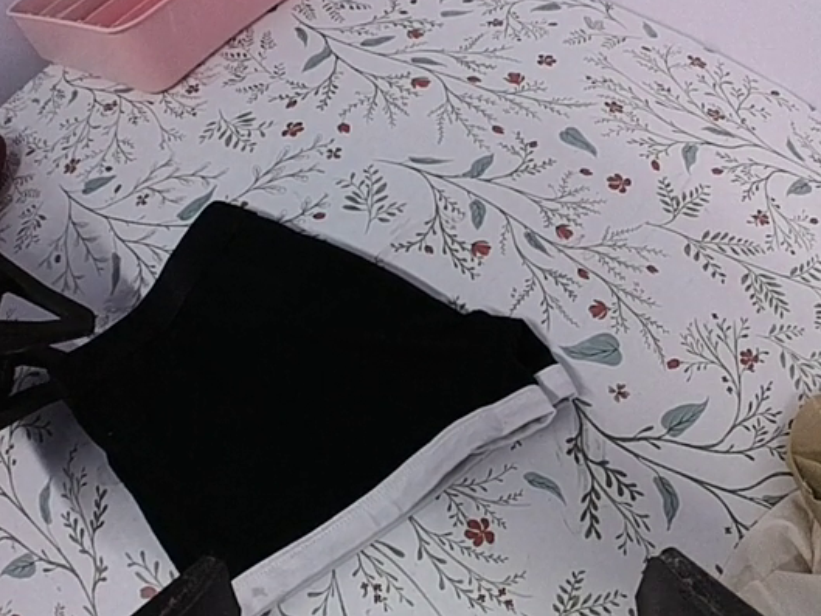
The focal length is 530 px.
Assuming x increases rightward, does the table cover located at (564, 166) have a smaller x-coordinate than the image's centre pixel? no
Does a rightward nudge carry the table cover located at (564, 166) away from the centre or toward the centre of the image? away from the centre
